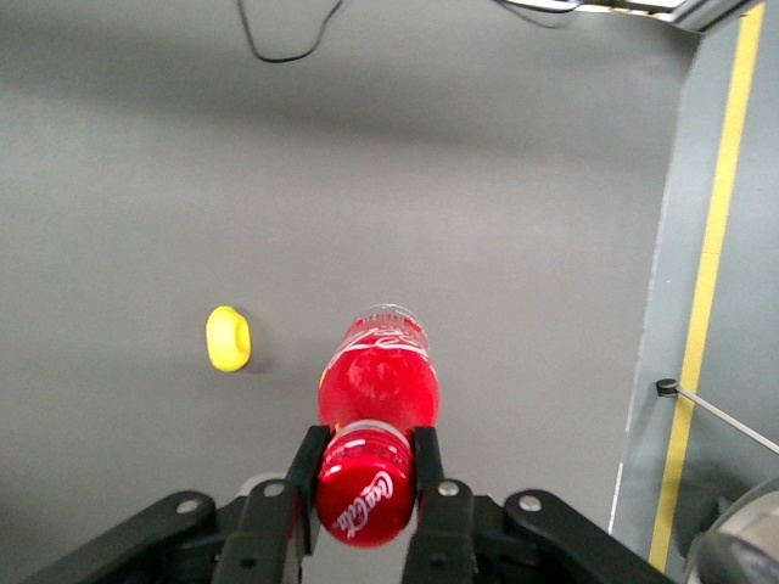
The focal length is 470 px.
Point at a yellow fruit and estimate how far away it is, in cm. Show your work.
Location: (228, 337)
Opposite edges: (225, 306), (232, 371)
Apparent size = √((232 - 225)² + (371 - 306)²) = 65 px
Actual size ≈ 8.4 cm
Depth = focal length · actual size / apparent size = 470 · 8.4 / 65 = 60.7 cm
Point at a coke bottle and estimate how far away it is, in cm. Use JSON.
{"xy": [377, 377], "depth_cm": 16.7}
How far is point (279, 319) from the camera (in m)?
0.632
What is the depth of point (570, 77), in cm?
61.4
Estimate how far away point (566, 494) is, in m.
0.672
